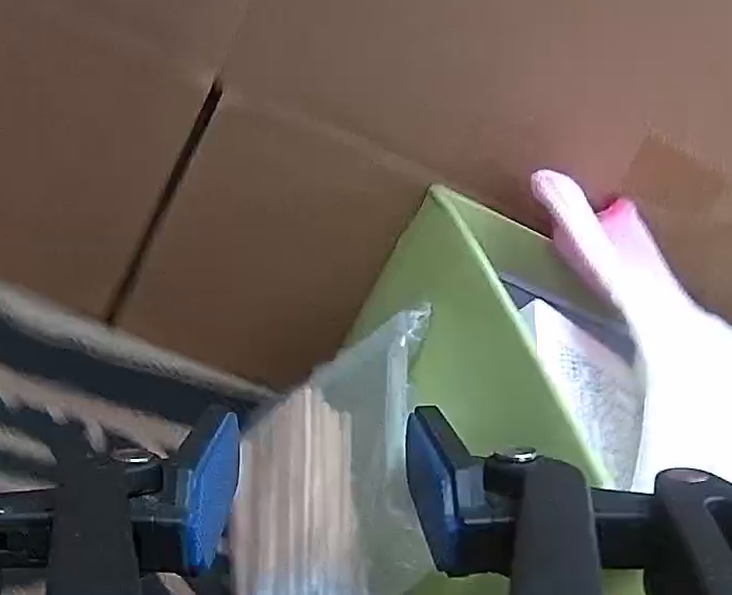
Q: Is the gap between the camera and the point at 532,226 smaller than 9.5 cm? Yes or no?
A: no
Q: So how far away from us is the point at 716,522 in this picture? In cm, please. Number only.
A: 8.4
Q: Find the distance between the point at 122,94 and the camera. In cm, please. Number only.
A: 19.3
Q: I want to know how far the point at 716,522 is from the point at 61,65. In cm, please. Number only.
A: 17.9
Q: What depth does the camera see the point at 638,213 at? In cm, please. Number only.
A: 24.4
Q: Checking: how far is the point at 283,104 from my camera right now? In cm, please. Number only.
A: 20.3
